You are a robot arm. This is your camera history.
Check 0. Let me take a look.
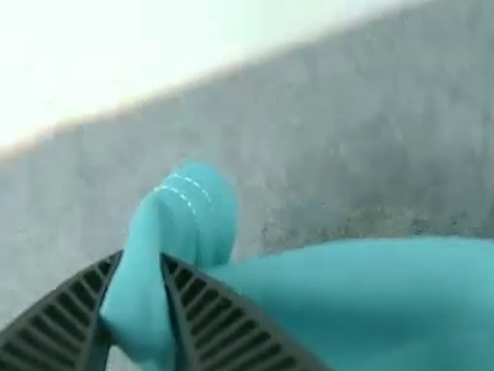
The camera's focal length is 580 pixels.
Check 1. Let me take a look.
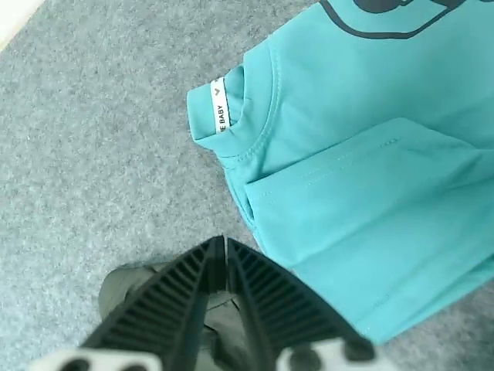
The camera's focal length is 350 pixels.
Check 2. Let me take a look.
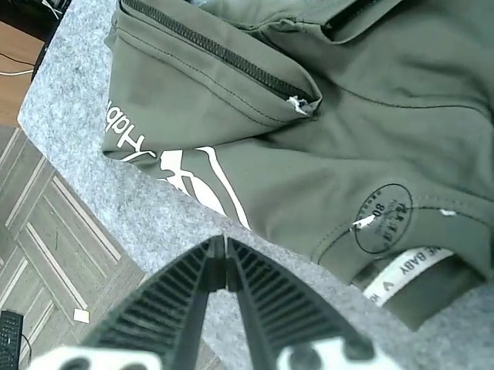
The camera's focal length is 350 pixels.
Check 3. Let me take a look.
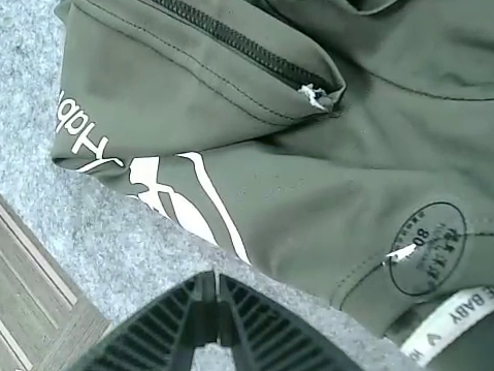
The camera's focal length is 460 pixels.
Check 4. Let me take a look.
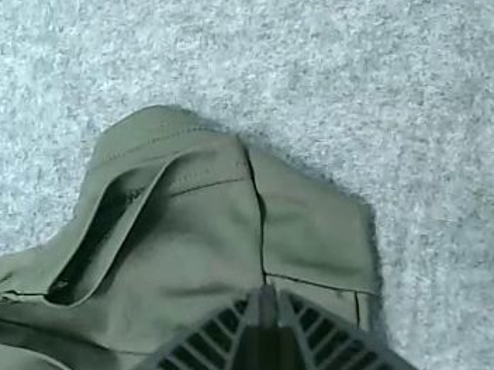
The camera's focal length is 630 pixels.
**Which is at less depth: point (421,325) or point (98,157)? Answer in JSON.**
{"result": "point (421,325)"}

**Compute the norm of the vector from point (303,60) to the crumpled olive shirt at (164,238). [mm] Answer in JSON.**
{"result_mm": 93}

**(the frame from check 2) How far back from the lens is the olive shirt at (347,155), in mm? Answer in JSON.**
{"result_mm": 183}

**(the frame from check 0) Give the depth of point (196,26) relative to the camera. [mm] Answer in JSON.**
{"result_mm": 455}

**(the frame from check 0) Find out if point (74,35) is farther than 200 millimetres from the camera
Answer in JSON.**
{"result": true}

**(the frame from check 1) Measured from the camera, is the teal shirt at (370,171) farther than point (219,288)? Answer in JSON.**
{"result": true}

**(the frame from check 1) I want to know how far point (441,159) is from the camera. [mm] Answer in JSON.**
{"result_mm": 202}

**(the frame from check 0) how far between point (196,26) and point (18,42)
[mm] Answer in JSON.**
{"result_mm": 137}

